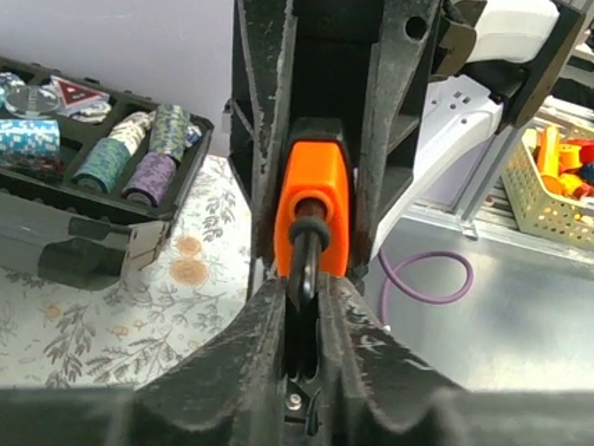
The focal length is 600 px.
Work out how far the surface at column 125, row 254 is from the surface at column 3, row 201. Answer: approx 0.084 m
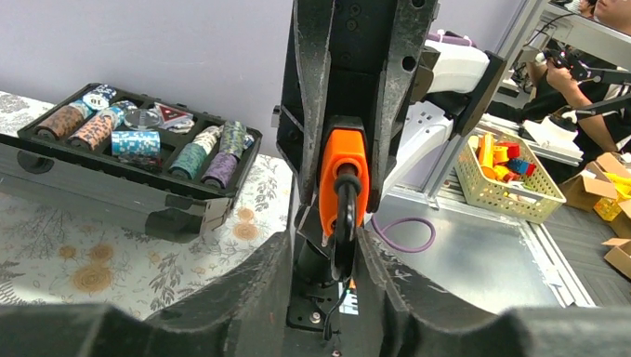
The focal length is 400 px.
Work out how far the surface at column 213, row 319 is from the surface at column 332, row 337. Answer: approx 0.488 m
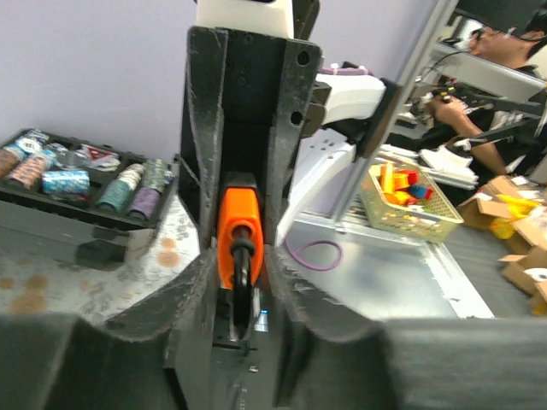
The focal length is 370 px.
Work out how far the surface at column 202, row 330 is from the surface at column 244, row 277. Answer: approx 0.031 m
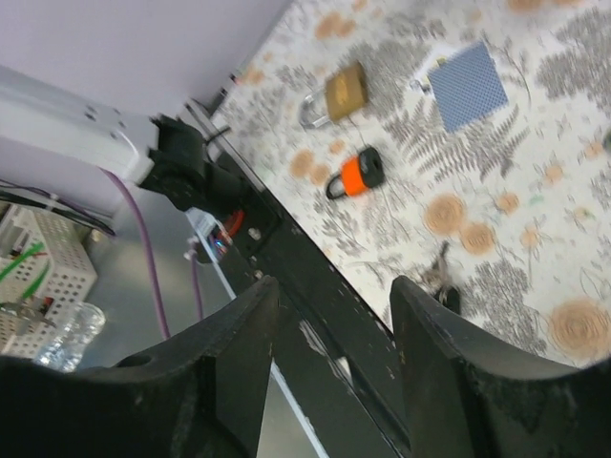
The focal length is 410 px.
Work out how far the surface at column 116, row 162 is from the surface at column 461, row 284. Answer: approx 0.372 m
